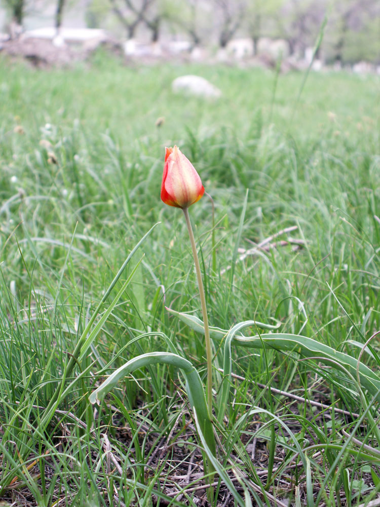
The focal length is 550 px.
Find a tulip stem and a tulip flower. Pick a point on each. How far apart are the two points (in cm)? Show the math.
Tulip stem: at (203, 311), depth ≈ 44.5 cm
Tulip flower: at (183, 196), depth ≈ 44.6 cm
Offset across the image ≈ 9.5 cm
Depth offset = 44.6 - 44.5 = 0.1 cm
Straight-line distance = √(offset across the image² + depth offset²) = √(9.5² + 0.1²) = 9.5 cm
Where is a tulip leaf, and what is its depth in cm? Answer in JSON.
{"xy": [190, 386], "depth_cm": 46.4}
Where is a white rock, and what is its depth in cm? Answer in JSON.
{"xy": [195, 86], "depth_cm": 319.3}
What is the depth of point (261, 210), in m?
1.15
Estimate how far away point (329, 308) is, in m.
0.69
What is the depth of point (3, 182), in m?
1.22
